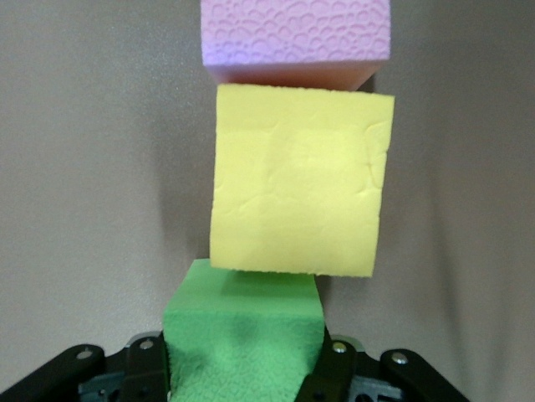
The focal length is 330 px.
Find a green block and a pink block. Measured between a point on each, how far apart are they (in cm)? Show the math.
Green block: at (244, 331), depth ≈ 11.2 cm
Pink block: at (311, 43), depth ≈ 10.1 cm
Difference across the image ≈ 9.7 cm
Depth difference = 11.2 − 10.1 = 1.1 cm
Distance = √(difference across the image² + depth difference²) = √(9.7² + 1.1²) = 9.8 cm
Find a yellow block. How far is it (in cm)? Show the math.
Location: (302, 152)
Opposite edges: (294, 272), (306, 89)
Span in the image = √((306 − 294)² + (272 − 89)²) = 183 px
Physical span ≈ 6.2 cm
Depth = focal length × physical span / span in the image = 330 × 6.2 / 183 = 11.2 cm
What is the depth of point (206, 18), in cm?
9.9
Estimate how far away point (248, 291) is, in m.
0.125
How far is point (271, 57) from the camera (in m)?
0.101
